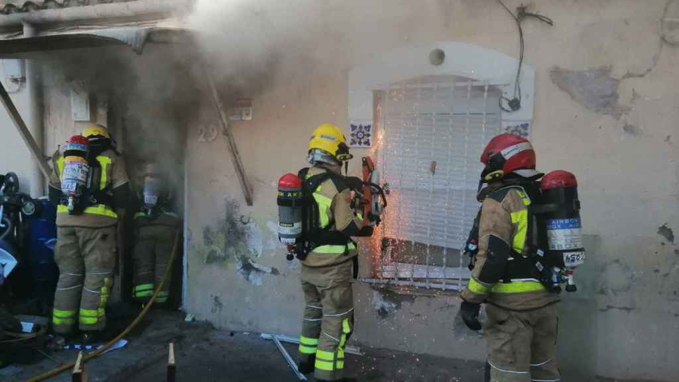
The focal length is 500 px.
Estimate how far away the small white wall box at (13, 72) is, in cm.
639.1
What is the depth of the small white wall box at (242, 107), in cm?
552.0
